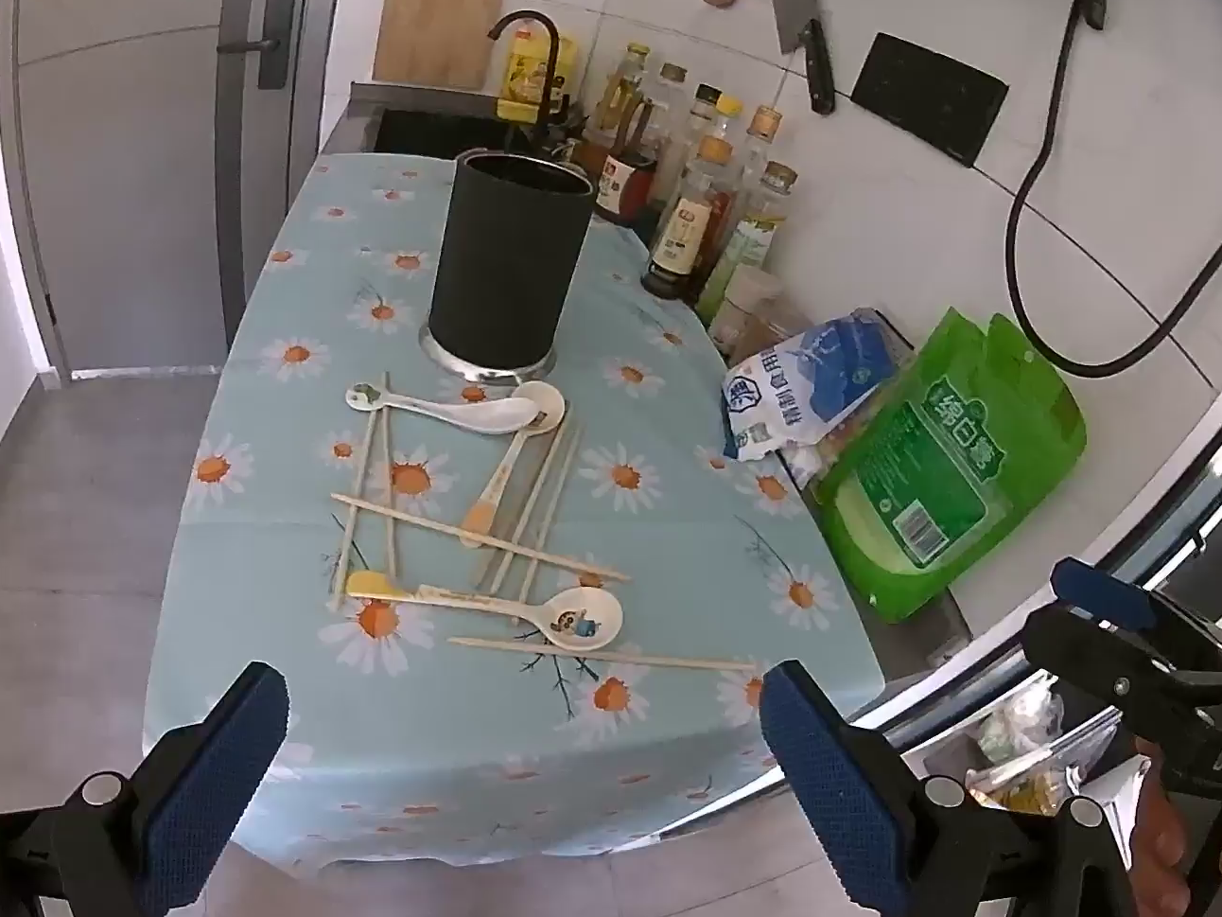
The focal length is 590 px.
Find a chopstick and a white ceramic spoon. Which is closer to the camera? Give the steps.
Chopstick: pixel (550, 558), depth ≈ 35.5 cm
White ceramic spoon: pixel (492, 417), depth ≈ 41.7 cm
Depths: 35.5 < 41.7
Answer: chopstick
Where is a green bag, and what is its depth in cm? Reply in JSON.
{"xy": [976, 434], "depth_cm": 31.8}
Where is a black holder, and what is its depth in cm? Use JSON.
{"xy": [518, 212], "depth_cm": 35.8}
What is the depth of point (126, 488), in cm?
128.8
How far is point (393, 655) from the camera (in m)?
0.297
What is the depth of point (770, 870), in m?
1.051
